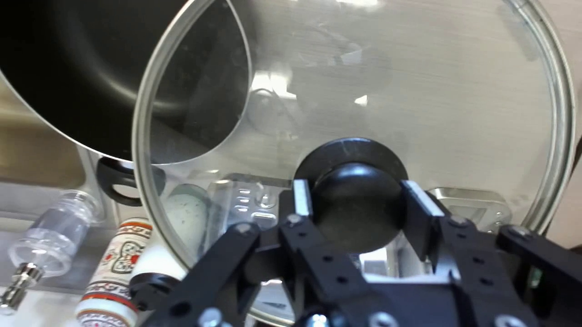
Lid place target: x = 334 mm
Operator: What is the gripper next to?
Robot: The lid's black knob
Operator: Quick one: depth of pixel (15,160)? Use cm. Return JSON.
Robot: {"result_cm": 54.0}
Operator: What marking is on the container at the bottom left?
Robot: A red ornamental pattern
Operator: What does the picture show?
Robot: A black robot gripper is at the black knob of a clear glass lid, with a black pan and several containers nearby.
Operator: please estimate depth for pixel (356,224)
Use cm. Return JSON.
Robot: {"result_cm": 15.5}
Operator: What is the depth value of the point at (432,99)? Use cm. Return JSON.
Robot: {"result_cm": 44.1}
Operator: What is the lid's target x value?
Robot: The lid's target x value is 334 mm.
